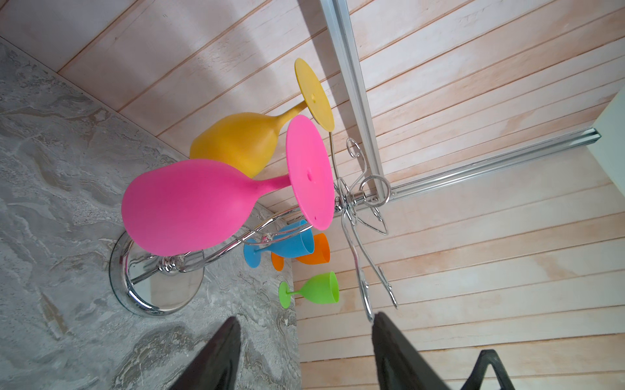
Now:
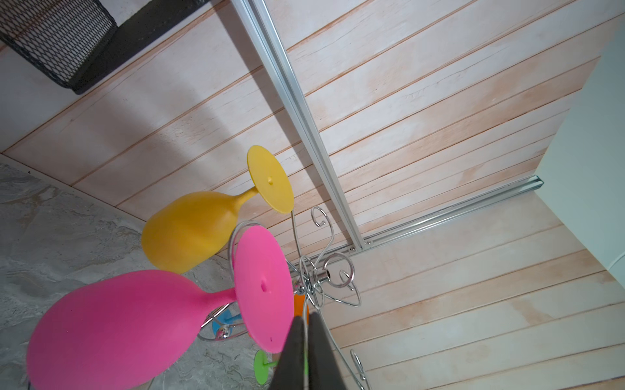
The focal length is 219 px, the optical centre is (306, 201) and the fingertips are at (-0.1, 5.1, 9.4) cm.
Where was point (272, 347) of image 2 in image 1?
[317, 223]
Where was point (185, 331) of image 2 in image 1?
[239, 210]
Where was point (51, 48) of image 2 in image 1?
out of view
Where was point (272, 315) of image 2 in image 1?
[317, 200]
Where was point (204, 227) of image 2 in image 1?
[247, 146]
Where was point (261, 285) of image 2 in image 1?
[308, 175]
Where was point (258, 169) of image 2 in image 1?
[304, 82]
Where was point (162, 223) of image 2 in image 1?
[210, 138]
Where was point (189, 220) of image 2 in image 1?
[235, 137]
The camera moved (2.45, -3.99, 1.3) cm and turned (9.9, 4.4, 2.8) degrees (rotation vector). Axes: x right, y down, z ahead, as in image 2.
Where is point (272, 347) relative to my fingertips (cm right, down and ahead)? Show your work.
Match in image 1: (317, 223)
Lens distortion: small, but non-square pixels can throw off triangulation
Estimated depth ≈ 13.1 cm
Right of the camera ≈ -2.0 cm
Down from the camera ≈ 8.2 cm
From the fingertips = (right, down, depth) − fingertips = (-2.0, 8.2, 13.1) − (-0.1, 5.1, 9.4) = (-1.9, 3.1, 3.7) cm
Between the fingers? no
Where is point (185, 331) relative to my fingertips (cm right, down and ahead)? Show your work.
Match in image 1: (239, 210)
Lens distortion: small, but non-square pixels can throw off triangulation
Estimated depth ≈ 13.3 cm
Right of the camera ≈ -7.3 cm
Down from the camera ≈ 7.4 cm
From the fingertips = (right, down, depth) − fingertips = (-7.3, 7.4, 13.3) − (-0.1, 5.1, 9.4) = (-7.2, 2.3, 3.9) cm
Between the fingers? no
